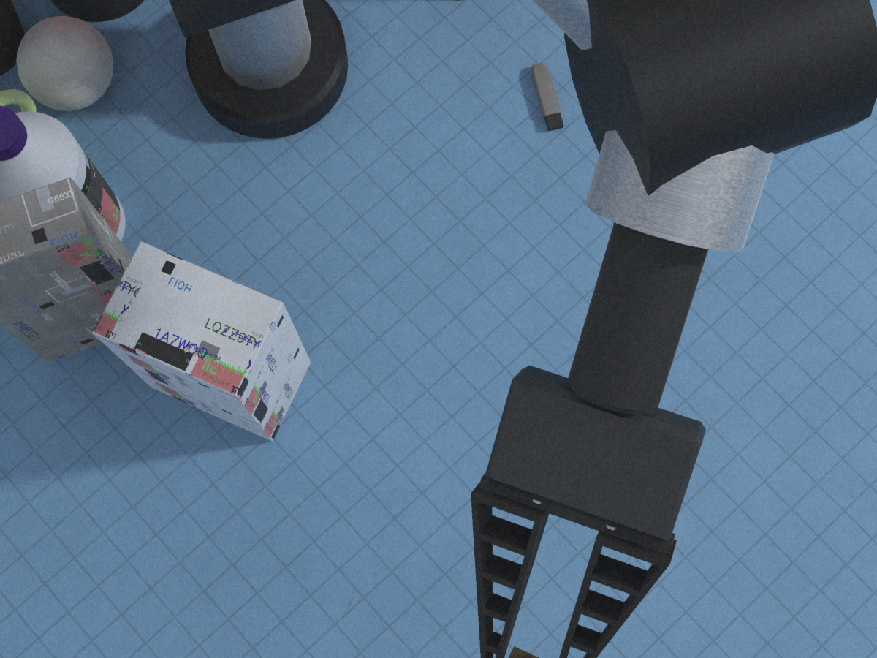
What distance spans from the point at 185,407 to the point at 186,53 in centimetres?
25.5

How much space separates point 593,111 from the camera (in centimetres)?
53.7

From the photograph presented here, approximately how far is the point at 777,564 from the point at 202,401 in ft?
1.302

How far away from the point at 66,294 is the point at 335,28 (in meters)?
0.282

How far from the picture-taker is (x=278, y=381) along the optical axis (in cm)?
82.3

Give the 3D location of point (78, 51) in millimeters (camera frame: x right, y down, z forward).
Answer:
(-250, -193, 894)

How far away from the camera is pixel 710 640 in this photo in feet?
2.786

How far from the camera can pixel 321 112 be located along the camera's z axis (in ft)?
3.064

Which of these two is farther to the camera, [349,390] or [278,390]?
[349,390]

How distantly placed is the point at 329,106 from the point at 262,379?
25.0 cm

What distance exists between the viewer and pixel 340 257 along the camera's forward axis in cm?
91.9

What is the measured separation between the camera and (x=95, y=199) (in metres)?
0.852

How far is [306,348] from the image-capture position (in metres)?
0.902

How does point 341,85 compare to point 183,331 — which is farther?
point 341,85

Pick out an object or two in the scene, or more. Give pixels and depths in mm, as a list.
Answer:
- ball [64, 63]: 891 mm
- box [56, 268]: 753 mm

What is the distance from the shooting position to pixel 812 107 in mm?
489

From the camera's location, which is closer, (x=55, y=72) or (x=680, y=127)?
(x=680, y=127)

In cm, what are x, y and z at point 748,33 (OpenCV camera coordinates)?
(11.4, -10.9, 47.3)
